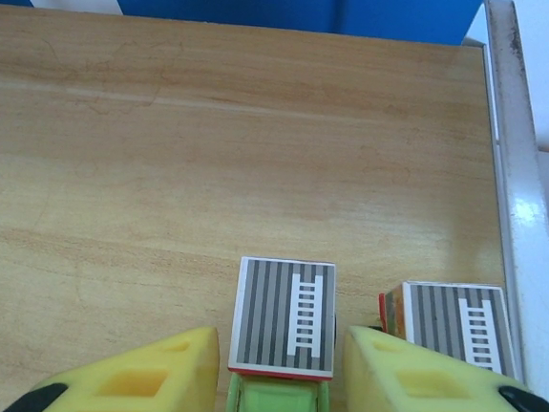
the spot at pixel 111,95 camera depth	17cm.
range offset the spot at pixel 456,86 behind the spot at pixel 475,278	4cm.
distance from camera to the spot at pixel 529,209	12cm.
nearest pick (the spot at pixel 42,59, the spot at pixel 468,299)	The spot at pixel 468,299.
the spot at pixel 54,21 depth value	20cm.
